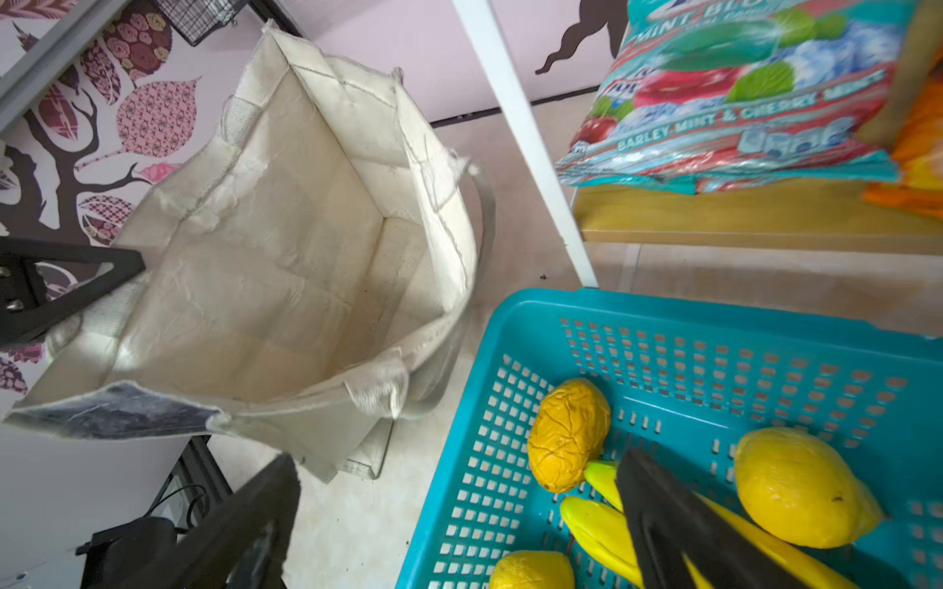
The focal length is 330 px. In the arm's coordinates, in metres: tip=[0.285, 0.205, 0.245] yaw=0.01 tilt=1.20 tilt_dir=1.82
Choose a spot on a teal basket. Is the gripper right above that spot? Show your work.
Teal basket: at (702, 373)
Spot straight below the gripper: (599, 516)
Offset right in the picture ≈ 0.087 m
Offset up in the picture ≈ 0.067 m
Picture right, in the arm's axes = (cos(yaw), sin(yaw)) = (cos(0.01), sin(0.01)) = (1.000, 0.010)
Picture up, in the arm's axes = (-sin(yaw), cos(yaw)) = (-0.010, 1.000)
Move = offset right × picture right + offset up × picture up = 0.087 × (1.000, 0.010) + 0.067 × (-0.010, 1.000) = (0.086, 0.068) m
New position = tip + move = (0.285, 0.205) + (0.086, 0.068) = (0.371, 0.273) m
Distance to move = √(0.086² + 0.068²) = 0.110 m
Lined up (within 0.02 m)? 0.110 ≥ 0.02, so no
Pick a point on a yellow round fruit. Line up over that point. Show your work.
Yellow round fruit: at (803, 495)
Spot straight below the gripper: (599, 516)
Offset right in the picture ≈ 0.105 m
Offset up in the picture ≈ 0.003 m
Picture right, in the arm's axes = (cos(yaw), sin(yaw)) = (cos(0.01), sin(0.01)) = (1.000, 0.010)
Picture up, in the arm's axes = (-sin(yaw), cos(yaw)) = (-0.010, 1.000)
Move = offset right × picture right + offset up × picture up = 0.105 × (1.000, 0.010) + 0.003 × (-0.010, 1.000) = (0.105, 0.004) m
New position = tip + move = (0.285, 0.205) + (0.105, 0.004) = (0.390, 0.209) m
Distance to move = √(0.105² + 0.004²) = 0.105 m
Lined up to begin with (within 0.02 m)? 0.105 ≥ 0.02, so no
